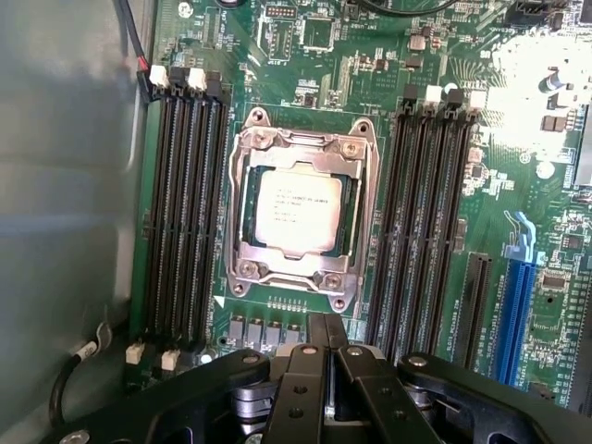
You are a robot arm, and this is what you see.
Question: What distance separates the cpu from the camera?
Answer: 19.1 cm

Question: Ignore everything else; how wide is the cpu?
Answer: 4.4 cm

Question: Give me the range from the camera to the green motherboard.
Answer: 19.3 cm

